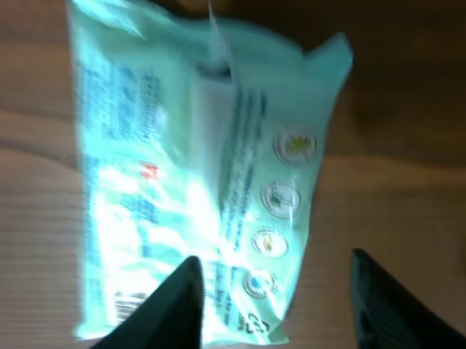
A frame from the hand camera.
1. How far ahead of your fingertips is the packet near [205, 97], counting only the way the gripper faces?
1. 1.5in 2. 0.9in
1.
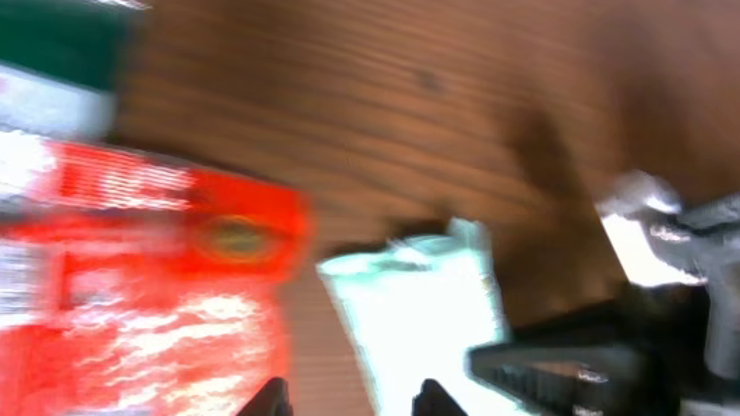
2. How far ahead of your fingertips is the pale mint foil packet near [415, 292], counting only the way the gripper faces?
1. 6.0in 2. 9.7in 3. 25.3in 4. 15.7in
1.
